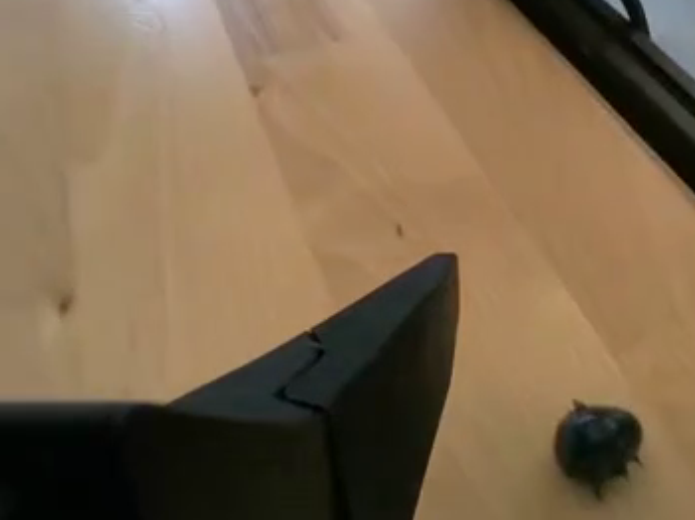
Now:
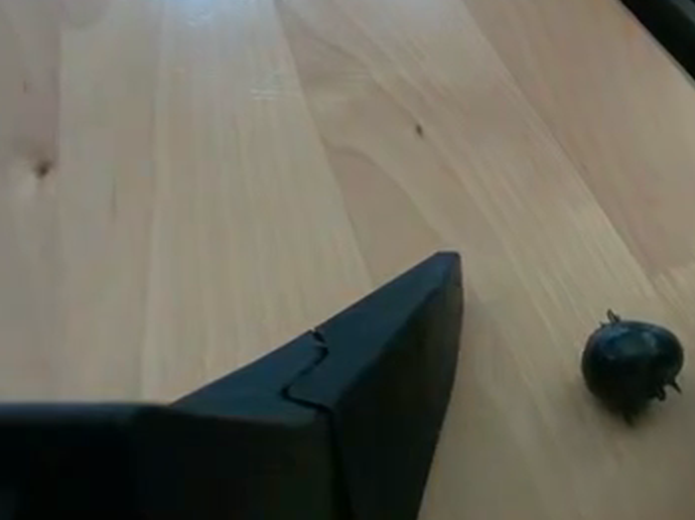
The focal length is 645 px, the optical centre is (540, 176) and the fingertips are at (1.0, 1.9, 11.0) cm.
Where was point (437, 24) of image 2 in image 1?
[412, 123]
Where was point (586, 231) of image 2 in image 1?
[557, 317]
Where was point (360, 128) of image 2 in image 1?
[346, 234]
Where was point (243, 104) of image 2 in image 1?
[238, 223]
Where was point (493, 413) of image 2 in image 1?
[472, 492]
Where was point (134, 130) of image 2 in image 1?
[142, 259]
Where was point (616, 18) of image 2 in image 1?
[577, 96]
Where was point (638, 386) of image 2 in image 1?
[604, 464]
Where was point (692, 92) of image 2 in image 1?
[650, 164]
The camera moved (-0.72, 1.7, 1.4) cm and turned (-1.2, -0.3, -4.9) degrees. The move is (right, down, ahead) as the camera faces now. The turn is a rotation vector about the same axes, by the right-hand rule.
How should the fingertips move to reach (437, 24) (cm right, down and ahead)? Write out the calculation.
Match in image 1: (412, 123)
Lens distortion: small
Without the rotation = (412, 123) rotated by (1.2, 0.3, 4.9) degrees = (421, 99)
Shift in y = 99 - 24 = 75 px
Pixels from centre = 99 - 176 = -77 px
Depth = (focal length * move down - pixels from centre * move ahead) / shift = (645 * 1.7 - (-77) * 1.4) / 75 = (1096.5 - (-107.8)) / 75 = 1204.3 / 75 = 16.1 cm
Right of the camera = (x - centre x) * depth / focal length = (437 - 540) * 16.1 / 645 = -2.6 cm
Down from the camera = (y - centre y) * depth / focal length = (24 - 176) * 16.1 / 645 = -3.8 cm
Offset = (right, down, depth) - fingertips = (-2.6, -3.8, 16.1) - (1.0, 1.9, 11.0) = (-3.6, -5.7, 5.1) cm
If I closed now, would that point be between the fingertips? no
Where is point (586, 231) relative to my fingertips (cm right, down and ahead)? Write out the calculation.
Match in image 1: (557, 317)
Lens distortion: small
Without the rotation = (557, 317) rotated by (1.2, 0.3, 4.9) degrees = (549, 304)
Shift in y = 304 - 231 = 73 px
Pixels from centre = 304 - 176 = 128 px
Depth = (focal length * move down - pixels from centre * move ahead) / shift = (645 * 1.7 - 128 * 1.4) / 73 = (1096.5 - 179.2) / 73 = 917.3 / 73 = 12.6 cm
Right of the camera = (x - centre x) * depth / focal length = (586 - 540) * 12.6 / 645 = 0.9 cm
Down from the camera = (y - centre y) * depth / focal length = (231 - 176) * 12.6 / 645 = 1.1 cm
Offset = (right, down, depth) - fingertips = (0.9, 1.1, 12.6) - (1.0, 1.9, 11.0) = (-0.1, -0.8, 1.6) cm
If I closed now, would that point be between the fingertips? no
